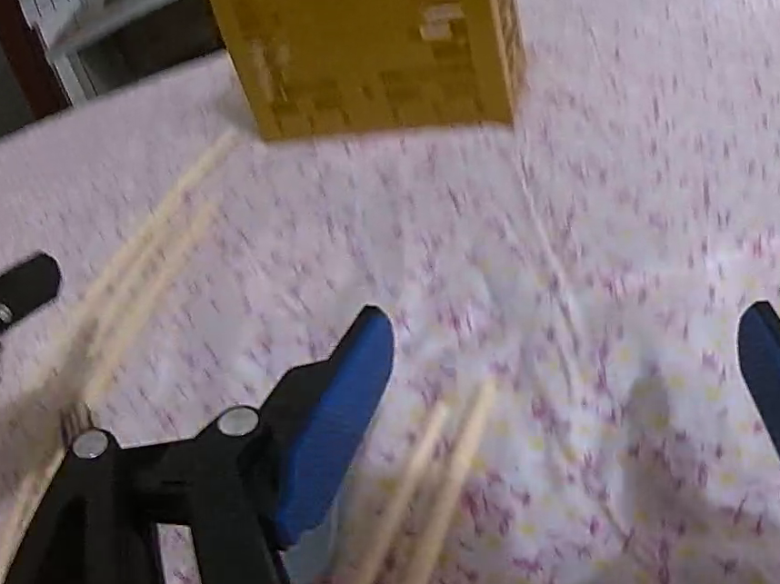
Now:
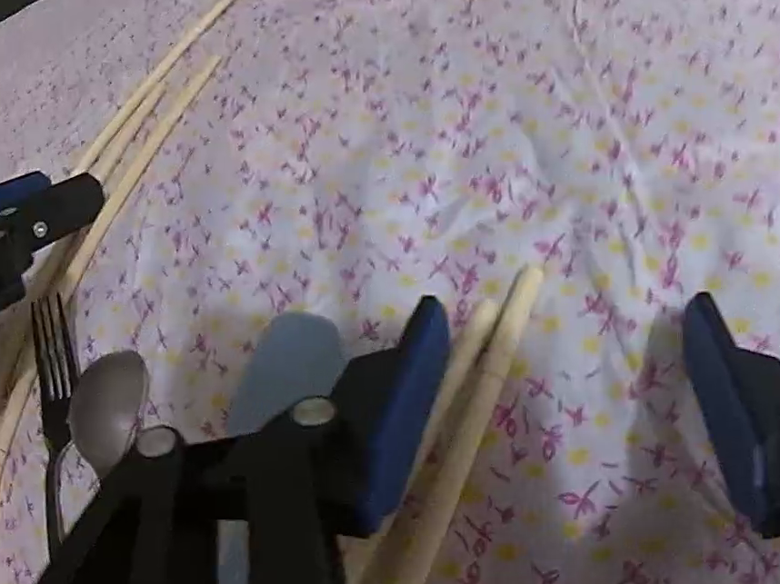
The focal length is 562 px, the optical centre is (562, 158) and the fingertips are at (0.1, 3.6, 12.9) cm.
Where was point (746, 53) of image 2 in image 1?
[672, 185]
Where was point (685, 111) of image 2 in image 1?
[615, 244]
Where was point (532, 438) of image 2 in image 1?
[491, 516]
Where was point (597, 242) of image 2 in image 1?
[540, 361]
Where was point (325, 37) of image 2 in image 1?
[308, 187]
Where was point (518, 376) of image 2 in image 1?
[478, 469]
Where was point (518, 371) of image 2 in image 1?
[478, 465]
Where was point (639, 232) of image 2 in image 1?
[574, 352]
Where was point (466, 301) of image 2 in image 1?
[435, 411]
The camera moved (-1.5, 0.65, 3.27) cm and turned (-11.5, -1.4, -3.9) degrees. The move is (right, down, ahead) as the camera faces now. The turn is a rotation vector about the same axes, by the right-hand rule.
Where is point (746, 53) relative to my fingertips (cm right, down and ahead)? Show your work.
Same point in image 1: (672, 185)
Lens distortion: too large to triangulate
Depth by eye ≈ 19.1 cm
Right of the camera ≈ 6.6 cm
Down from the camera ≈ -3.8 cm
Offset = (right, down, depth) - fingertips = (6.6, -3.8, 19.1) - (0.1, 3.6, 12.9) = (6.5, -7.4, 6.2) cm
Between the fingers? no
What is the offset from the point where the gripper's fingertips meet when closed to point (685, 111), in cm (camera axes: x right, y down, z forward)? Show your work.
Same point in image 1: (615, 244)
Lens distortion: small
Without the rotation = (615, 244) rotated by (11.5, 1.4, 3.9) degrees = (626, 135)
Disparity in x = 626 - 685 = -59 px
Pixels from centre = 626 - 562 = 64 px
Depth = (focal length · move right - pixels from centre · move ahead) / disparity = (562 · (-1.5) - 64 · 3.27) / (-59) = (-843 - 209.28) / (-59) = -1052.28 / (-59) = 17.8 cm
Right of the camera = (x - centre x) · depth / focal length = (685 - 562) · 17.8 / 562 = 3.9 cm
Down from the camera = (y - centre y) · depth / focal length = (111 - 158) · 17.8 / 562 = -1.5 cm
Offset = (right, down, depth) - fingertips = (3.9, -1.5, 17.8) - (0.1, 3.6, 12.9) = (3.8, -5.1, 4.9) cm
Between the fingers? no
